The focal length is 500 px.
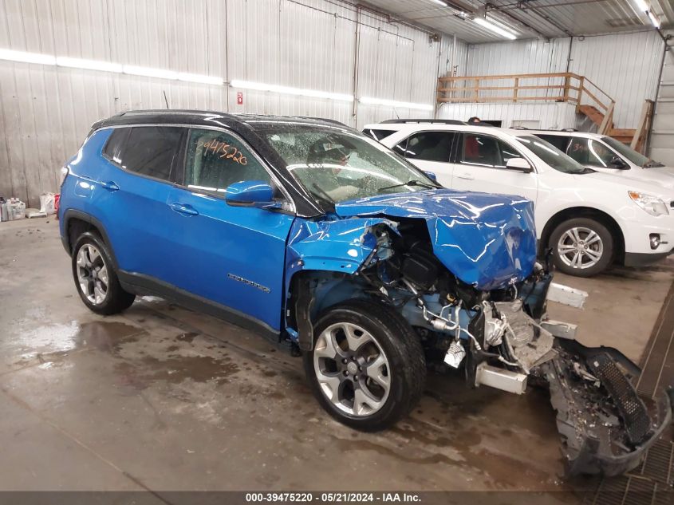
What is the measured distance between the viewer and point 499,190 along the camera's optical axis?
20.8 ft

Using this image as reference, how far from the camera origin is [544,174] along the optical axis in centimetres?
606

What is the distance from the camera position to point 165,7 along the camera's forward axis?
34.8 feet

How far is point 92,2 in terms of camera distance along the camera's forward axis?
9.41 meters

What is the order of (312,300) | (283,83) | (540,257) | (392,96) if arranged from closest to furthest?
(312,300) < (540,257) < (283,83) < (392,96)

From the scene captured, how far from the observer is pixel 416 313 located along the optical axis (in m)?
2.67

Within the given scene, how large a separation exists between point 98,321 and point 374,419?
8.96 ft

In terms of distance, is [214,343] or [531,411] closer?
[531,411]

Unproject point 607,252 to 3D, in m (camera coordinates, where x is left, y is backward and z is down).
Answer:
(-3.15, -5.77, 0.00)

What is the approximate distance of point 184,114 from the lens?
139 inches

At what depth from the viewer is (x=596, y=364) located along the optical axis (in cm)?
288

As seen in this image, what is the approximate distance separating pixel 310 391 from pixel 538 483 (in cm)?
138

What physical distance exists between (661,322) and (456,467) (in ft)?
10.9

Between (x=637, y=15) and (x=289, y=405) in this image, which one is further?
(x=637, y=15)

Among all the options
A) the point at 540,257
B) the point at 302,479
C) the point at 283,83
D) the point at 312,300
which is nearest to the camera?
the point at 302,479

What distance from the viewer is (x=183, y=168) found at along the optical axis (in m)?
3.40

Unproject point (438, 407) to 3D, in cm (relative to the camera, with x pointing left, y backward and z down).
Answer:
(-62, -302, 94)

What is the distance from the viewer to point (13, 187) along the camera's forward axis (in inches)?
358

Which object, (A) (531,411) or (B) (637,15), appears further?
(B) (637,15)

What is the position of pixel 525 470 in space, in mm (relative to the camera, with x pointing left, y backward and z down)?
(-943, -2480, 1091)

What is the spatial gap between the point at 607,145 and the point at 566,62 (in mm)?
13120

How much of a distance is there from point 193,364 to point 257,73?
428 inches

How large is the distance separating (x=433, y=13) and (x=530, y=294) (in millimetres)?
15585
